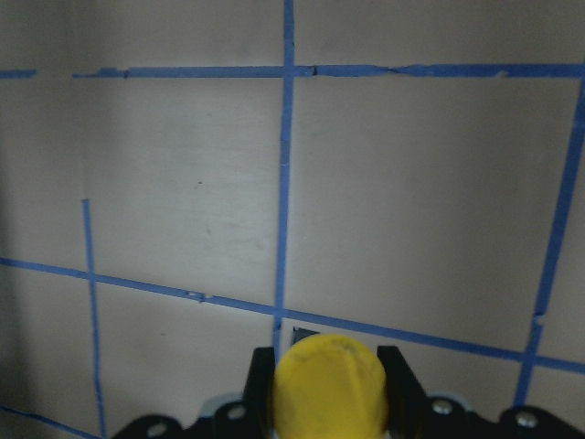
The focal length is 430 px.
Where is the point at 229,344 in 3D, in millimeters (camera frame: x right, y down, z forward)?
(-73, 141, 481)

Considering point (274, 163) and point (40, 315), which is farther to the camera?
point (40, 315)

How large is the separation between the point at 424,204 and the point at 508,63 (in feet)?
0.421

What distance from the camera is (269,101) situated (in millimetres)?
400

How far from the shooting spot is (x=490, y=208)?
14.17 inches

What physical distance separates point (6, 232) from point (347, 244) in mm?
454

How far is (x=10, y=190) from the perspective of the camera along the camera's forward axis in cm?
53.7

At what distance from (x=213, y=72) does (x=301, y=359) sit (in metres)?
0.342

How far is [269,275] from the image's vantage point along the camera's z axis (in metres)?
0.444

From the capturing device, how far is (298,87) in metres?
0.388

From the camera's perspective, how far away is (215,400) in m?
0.506

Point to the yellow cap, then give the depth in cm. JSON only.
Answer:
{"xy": [329, 383], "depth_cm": 13.1}

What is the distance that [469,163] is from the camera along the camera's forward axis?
0.357 metres

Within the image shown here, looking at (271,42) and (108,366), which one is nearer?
(271,42)

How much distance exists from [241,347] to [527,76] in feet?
1.247

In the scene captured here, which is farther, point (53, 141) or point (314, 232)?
point (53, 141)

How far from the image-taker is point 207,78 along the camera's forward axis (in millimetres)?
414

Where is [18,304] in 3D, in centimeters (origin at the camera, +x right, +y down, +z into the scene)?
(-37.9, 11.6, 58.2)
